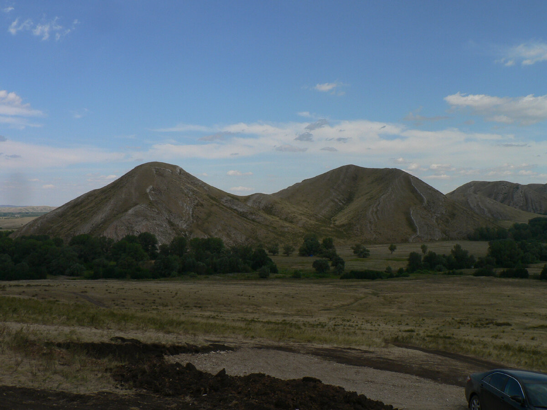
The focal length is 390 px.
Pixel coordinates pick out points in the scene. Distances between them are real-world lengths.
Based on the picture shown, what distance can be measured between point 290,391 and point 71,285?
172 ft

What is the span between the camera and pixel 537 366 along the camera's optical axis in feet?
61.5

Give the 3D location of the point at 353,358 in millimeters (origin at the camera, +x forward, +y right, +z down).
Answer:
(17547, 3630, 6961)

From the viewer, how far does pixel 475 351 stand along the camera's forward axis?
21.6 metres

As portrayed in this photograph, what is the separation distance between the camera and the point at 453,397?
1266cm

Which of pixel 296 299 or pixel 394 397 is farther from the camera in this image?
pixel 296 299

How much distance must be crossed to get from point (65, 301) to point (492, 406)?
3322 centimetres

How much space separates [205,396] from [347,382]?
5579mm

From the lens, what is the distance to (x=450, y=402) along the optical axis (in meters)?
12.1

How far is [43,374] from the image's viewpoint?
11.2 m

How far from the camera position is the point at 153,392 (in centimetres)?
1088

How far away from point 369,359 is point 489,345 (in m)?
11.2

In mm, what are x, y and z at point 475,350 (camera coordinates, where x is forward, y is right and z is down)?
(21781, 11388, 8204)

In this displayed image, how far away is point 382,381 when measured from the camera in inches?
552

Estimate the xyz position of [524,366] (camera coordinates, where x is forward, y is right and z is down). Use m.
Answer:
(18.69, 12.13, 7.83)

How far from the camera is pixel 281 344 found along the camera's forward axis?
19906mm

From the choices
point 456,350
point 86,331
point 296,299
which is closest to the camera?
point 86,331

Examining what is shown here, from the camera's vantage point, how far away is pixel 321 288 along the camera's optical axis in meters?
64.0

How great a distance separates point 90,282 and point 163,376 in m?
59.1

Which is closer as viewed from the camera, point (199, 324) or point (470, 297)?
point (199, 324)

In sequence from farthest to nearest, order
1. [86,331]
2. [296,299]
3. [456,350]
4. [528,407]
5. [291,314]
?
[296,299] > [291,314] > [456,350] > [86,331] > [528,407]

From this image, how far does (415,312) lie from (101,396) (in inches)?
1581

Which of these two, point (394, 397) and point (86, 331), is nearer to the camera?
point (394, 397)
